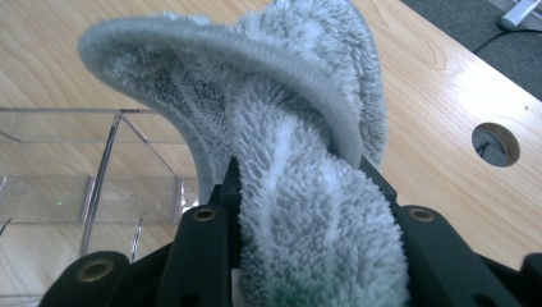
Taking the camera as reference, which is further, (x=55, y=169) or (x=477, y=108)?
(x=477, y=108)

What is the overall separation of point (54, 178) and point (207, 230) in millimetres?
259

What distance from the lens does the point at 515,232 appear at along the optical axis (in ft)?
0.840

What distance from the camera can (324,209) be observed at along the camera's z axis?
0.069 meters

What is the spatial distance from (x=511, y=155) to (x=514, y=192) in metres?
0.043

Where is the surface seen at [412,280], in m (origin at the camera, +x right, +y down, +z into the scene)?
(0.031, 0.028, 0.061)

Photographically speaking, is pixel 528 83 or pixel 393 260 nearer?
pixel 393 260

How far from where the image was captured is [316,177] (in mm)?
74

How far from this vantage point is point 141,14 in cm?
32.0

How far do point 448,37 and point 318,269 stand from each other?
0.376 metres

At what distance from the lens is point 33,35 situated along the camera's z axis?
302mm

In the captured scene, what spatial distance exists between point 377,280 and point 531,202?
30.8 centimetres

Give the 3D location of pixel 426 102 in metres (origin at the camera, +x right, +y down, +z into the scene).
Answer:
(0.168, -0.054, 0.299)

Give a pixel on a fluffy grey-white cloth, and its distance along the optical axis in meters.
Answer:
[281,128], 0.079 meters

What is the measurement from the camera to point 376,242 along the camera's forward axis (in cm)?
6.5

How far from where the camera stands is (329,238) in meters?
0.066

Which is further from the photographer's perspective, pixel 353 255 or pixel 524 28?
pixel 524 28

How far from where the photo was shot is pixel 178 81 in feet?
0.315
